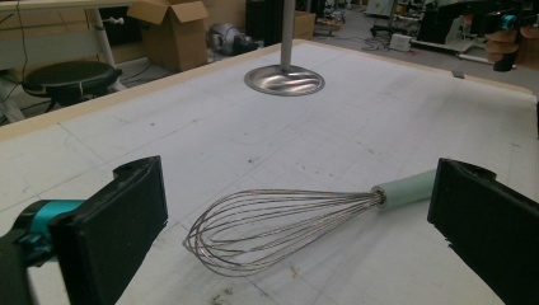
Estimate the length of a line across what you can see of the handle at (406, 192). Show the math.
Physical size: about 2.0 cm
Edges: (403, 180), (409, 202)
Size in the image = sqrt((409 - 403)^2 + (202 - 180)^2) = 23 px
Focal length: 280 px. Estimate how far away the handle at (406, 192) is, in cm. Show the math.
Depth = focal length * physical size / size in the image = 280 * 2.0 / 23 = 24.3 cm
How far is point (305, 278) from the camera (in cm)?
20.1
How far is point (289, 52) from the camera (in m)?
0.489
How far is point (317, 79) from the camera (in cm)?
51.5
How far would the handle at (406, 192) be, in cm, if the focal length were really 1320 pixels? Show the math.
Depth = focal length * physical size / size in the image = 1320 * 2.0 / 23 = 114.8 cm
